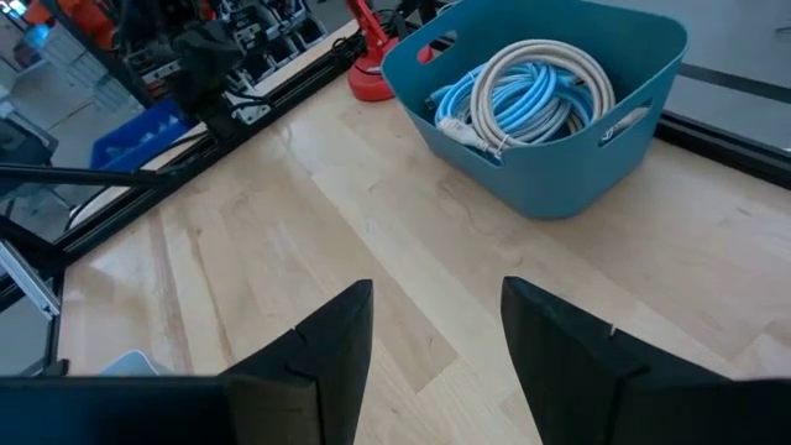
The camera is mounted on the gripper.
- How far do the fingertips need to slide left or right to match up with the teal bin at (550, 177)? No need to be exact. Write numbers in words.
- Eleven centimetres right
- How far is the teal bin in front of your fingers, counting only the direction they point? No need to be exact. Write numbers in words.
- Twenty-two centimetres
